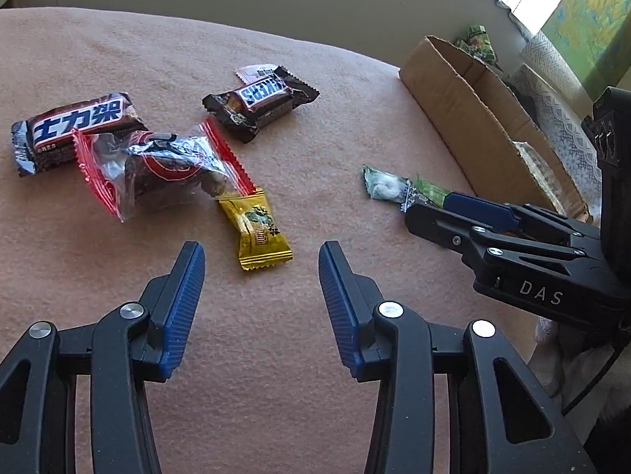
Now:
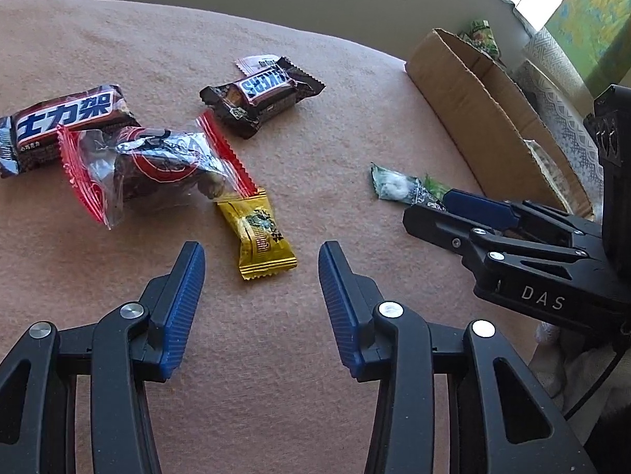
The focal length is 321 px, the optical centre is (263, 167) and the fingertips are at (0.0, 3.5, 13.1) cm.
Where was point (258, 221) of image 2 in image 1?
[256, 217]
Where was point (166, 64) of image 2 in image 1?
[170, 73]
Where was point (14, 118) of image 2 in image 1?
[30, 122]
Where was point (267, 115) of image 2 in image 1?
[265, 120]
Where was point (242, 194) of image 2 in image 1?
[242, 192]
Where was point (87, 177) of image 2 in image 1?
[101, 176]
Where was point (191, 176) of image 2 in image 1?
[195, 175]
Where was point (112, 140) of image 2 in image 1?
[123, 143]
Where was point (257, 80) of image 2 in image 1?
[256, 88]
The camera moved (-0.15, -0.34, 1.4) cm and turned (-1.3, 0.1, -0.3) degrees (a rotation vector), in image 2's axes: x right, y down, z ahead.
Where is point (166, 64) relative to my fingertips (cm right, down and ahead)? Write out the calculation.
Match in image 1: (170, 73)
Lens distortion: small
With the camera's turn undone = (170, 73) rotated by (1.3, -0.1, 0.3) degrees = (169, 64)
Shift in x = 169 - 166 = 3 px, too small to triangulate
Estimated depth: about 20.1 cm
Right of the camera: about -6.5 cm
Down from the camera: about -6.9 cm
From the fingertips = (right, down, depth) - fingertips = (-6.5, -6.9, 20.1) - (0.0, 3.5, 13.1) = (-6.5, -10.4, 7.0) cm
If I closed now, would that point be between the fingertips? no
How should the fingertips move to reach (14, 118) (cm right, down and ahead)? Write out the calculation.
Match in image 1: (30, 122)
Lens distortion: too large to triangulate
Estimated depth: about 12.2 cm
Right of the camera: about -12.3 cm
Down from the camera: about -2.4 cm
From the fingertips = (right, down, depth) - fingertips = (-12.3, -2.4, 12.2) - (0.0, 3.5, 13.1) = (-12.3, -5.9, -0.9) cm
If I closed now, would that point be between the fingertips? no
